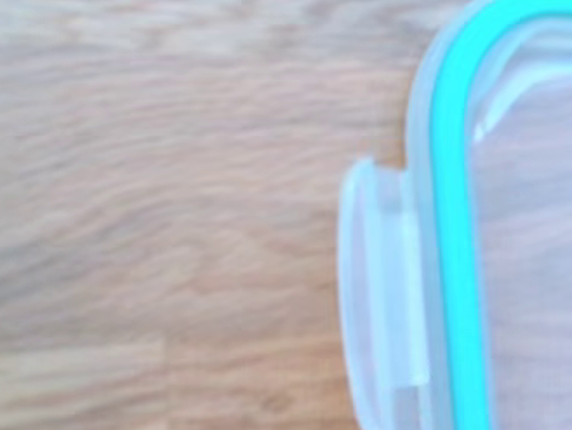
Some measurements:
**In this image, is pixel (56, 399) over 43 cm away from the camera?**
No

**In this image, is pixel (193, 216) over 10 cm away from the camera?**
Yes

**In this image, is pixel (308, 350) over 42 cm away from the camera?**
No

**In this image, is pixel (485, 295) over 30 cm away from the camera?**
No

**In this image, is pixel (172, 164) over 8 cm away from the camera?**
Yes

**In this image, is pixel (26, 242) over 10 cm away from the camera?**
Yes

